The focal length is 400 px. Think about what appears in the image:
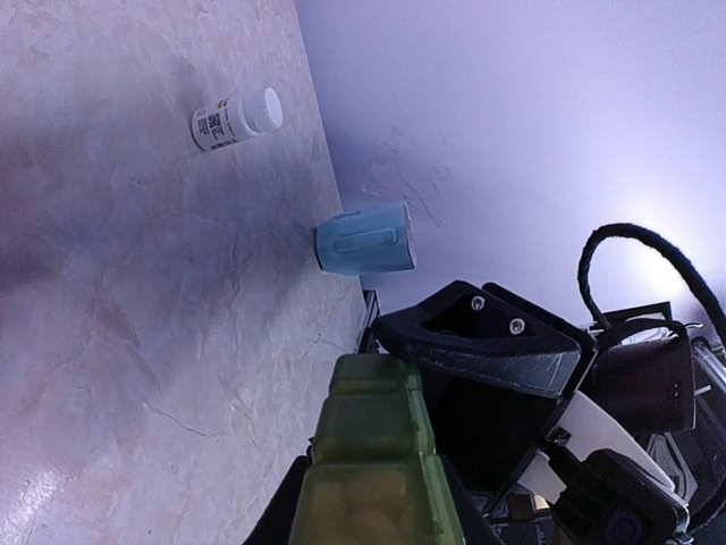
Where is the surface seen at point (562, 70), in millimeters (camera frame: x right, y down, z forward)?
(332, -340, 559)

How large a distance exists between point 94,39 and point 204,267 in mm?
159

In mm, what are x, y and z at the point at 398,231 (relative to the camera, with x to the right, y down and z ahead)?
(37, -46, 435)

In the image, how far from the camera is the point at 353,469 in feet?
0.208

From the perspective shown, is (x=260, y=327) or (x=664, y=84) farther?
(x=664, y=84)

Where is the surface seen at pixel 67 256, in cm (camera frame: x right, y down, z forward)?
(-12.9, -0.7, 14.1)

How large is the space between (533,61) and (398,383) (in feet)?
2.163

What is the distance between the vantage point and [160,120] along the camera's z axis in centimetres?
21.3

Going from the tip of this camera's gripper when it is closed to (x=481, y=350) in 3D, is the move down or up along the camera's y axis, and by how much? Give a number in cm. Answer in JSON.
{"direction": "up", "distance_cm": 2.7}

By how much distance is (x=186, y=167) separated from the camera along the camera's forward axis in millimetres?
239

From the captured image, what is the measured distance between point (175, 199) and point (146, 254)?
0.046 m

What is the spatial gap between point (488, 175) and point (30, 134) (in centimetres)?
65.6

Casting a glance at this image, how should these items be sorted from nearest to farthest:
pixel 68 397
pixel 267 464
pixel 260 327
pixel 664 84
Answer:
pixel 68 397 < pixel 267 464 < pixel 260 327 < pixel 664 84

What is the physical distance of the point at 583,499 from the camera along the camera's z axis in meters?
0.114

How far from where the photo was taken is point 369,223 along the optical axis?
17.71 inches

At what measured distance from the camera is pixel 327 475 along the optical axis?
6.3 centimetres

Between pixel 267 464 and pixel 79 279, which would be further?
pixel 267 464

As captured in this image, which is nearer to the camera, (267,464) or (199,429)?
(199,429)

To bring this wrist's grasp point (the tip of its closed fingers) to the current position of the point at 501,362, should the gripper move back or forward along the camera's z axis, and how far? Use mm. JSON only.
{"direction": "forward", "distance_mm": 27}

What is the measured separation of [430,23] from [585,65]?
275 millimetres

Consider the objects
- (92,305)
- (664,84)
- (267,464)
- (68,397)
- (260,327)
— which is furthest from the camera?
(664,84)

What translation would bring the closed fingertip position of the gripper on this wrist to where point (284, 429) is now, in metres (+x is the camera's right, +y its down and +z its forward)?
(-0.070, 0.082, 0.225)

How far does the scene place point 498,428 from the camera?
0.161m

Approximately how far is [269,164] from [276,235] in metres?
0.071

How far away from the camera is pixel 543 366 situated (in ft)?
0.427

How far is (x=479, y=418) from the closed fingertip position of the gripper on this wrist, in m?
0.090

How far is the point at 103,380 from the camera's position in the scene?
0.150m
